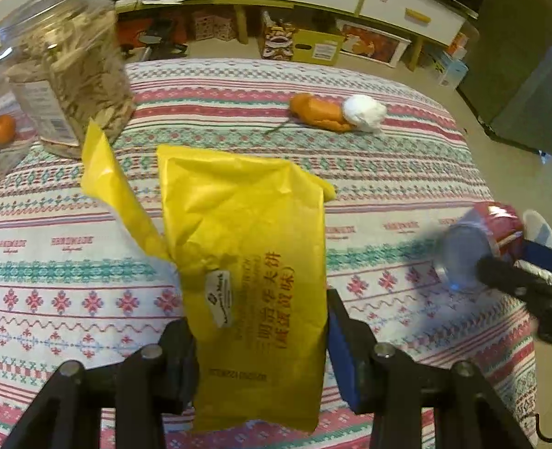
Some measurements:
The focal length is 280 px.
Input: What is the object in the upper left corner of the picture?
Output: It is a clear container filled with light brown pieces.
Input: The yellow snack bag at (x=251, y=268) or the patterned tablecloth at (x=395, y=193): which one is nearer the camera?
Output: the yellow snack bag
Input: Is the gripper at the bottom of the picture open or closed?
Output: Partly open
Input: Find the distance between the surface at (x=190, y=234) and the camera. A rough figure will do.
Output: 95 mm
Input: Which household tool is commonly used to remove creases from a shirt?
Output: A clothes iron
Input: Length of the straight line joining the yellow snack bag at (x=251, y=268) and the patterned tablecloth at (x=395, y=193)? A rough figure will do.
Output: 203 mm
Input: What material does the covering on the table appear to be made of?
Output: Woven fabric
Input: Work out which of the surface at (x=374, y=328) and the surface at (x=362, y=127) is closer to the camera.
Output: the surface at (x=374, y=328)
